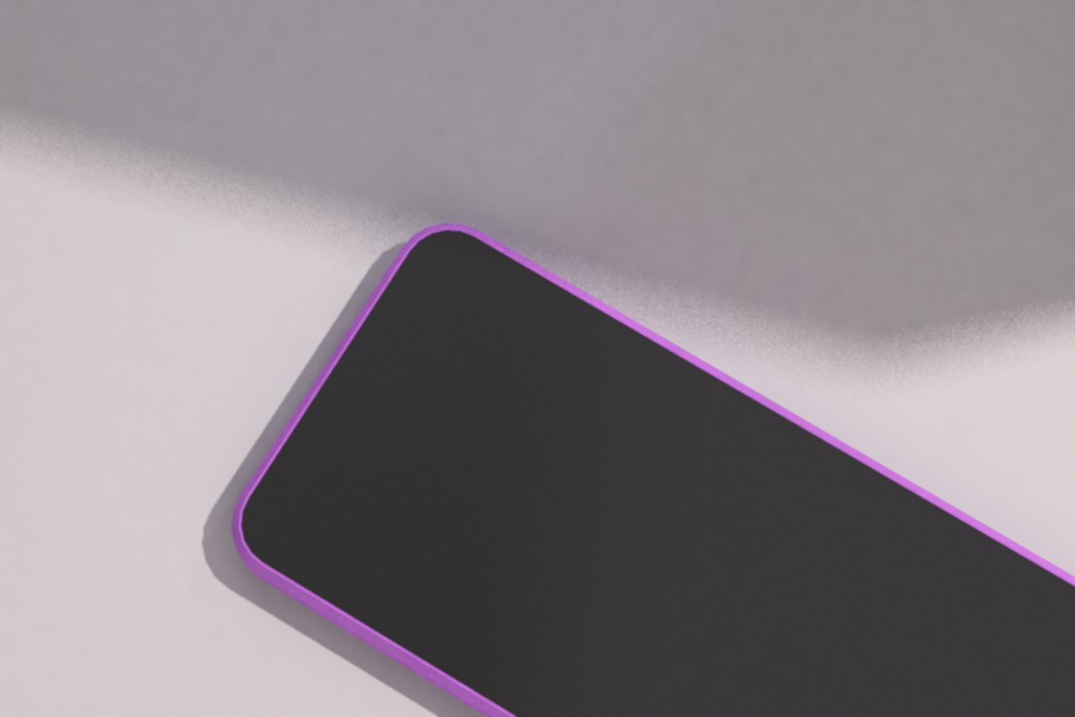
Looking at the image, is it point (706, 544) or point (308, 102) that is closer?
point (706, 544)

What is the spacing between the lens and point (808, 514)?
1.564 ft

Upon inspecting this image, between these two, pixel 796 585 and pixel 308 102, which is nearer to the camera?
pixel 796 585

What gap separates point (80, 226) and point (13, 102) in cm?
2.9

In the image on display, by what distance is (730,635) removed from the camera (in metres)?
0.47

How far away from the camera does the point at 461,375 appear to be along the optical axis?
483 millimetres

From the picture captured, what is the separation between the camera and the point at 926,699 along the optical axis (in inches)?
18.42

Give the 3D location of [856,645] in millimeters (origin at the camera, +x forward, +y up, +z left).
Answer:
(470, -51, -57)

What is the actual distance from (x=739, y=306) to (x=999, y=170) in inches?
2.27

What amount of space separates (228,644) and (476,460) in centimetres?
5.6

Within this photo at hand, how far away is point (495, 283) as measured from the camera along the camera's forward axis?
48.7 cm

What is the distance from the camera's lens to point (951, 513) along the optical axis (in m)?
0.48

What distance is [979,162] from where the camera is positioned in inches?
19.86

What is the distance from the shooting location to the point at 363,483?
477mm

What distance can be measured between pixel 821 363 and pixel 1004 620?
0.194 ft

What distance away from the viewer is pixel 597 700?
1.532 feet

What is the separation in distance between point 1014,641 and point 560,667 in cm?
8.2

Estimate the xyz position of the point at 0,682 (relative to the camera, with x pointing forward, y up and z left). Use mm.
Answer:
(474, -59, 97)

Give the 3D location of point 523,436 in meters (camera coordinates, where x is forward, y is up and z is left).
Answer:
(0.480, -0.014, 0.003)
